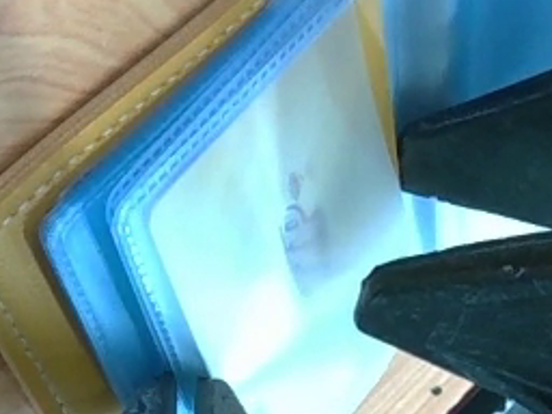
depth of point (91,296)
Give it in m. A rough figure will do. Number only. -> 0.12
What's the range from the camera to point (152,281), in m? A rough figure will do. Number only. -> 0.12
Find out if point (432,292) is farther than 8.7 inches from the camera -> No.
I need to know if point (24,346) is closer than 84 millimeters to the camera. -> No.
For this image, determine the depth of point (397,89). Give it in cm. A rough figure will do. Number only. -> 16
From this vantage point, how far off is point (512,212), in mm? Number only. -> 175
